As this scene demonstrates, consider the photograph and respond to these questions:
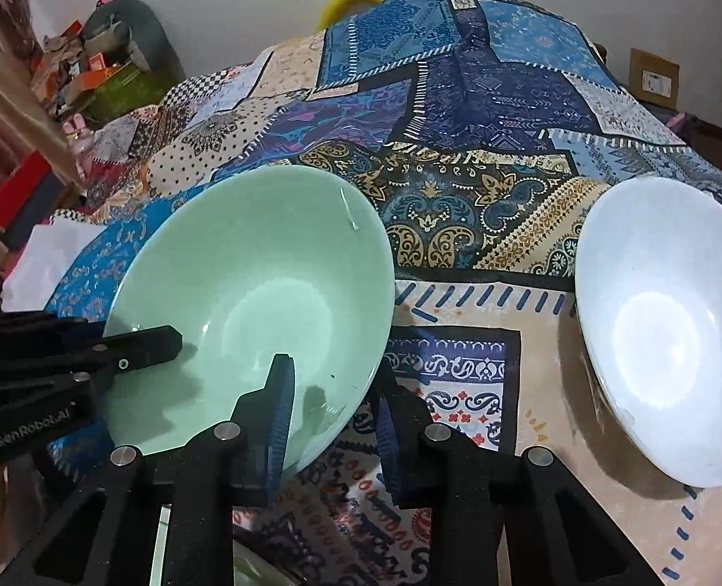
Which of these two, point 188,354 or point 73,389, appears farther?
point 188,354

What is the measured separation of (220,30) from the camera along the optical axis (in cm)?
108.2

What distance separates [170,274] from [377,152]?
160 millimetres

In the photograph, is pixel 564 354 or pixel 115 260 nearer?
pixel 564 354

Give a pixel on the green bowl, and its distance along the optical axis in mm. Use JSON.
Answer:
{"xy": [254, 298], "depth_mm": 175}

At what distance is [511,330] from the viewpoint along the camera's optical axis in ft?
0.475

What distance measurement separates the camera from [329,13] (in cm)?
100.3

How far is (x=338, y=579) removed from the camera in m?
0.096

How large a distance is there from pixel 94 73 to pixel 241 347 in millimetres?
1576

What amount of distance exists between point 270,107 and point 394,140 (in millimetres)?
307

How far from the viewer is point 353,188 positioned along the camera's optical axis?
138 millimetres

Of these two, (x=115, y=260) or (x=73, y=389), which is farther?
(x=115, y=260)

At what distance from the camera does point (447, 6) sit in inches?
15.40

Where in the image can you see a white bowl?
(671, 333)

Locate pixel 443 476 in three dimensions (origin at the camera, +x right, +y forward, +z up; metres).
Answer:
(0.019, 0.067, -0.041)

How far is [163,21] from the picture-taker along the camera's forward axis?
1.000 m

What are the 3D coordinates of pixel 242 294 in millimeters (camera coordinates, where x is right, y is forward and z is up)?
(-63, 177, -1)

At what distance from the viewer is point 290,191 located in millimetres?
155

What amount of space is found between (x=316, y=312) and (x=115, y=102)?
153.3cm
